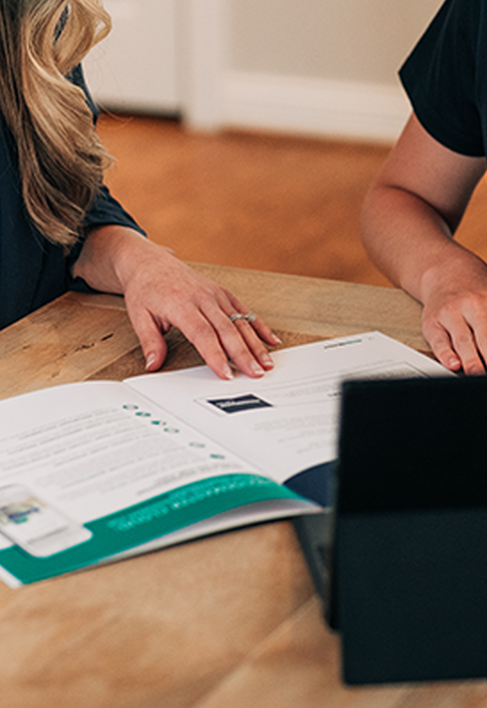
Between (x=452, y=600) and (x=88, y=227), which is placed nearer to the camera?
(x=452, y=600)

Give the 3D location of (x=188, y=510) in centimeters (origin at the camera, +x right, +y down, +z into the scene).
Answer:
(-4, 11, 121)

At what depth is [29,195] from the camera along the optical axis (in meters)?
1.73

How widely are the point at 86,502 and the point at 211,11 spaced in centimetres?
340

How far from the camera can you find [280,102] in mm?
4520

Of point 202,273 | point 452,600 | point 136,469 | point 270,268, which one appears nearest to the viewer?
point 452,600

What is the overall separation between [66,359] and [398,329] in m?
0.29

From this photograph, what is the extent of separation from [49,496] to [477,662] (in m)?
0.36

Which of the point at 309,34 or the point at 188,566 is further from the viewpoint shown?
the point at 309,34

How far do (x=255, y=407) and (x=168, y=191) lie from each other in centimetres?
283

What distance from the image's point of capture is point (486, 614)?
3.36 feet

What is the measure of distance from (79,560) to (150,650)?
0.38ft

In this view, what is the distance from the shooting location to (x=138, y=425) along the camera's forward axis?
1.35 metres

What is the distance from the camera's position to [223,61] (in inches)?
179

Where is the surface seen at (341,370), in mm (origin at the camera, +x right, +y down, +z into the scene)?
(81, 13, 1455)

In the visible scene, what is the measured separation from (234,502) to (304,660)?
0.18m

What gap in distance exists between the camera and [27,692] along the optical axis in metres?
1.03

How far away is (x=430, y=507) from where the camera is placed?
3.30ft

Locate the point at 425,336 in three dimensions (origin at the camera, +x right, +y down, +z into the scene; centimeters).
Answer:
(16, -2, 152)

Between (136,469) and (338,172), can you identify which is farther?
(338,172)

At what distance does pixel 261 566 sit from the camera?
45.8 inches

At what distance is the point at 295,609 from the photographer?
1.11 meters

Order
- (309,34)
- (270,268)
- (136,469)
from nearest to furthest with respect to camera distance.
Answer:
(136,469)
(270,268)
(309,34)
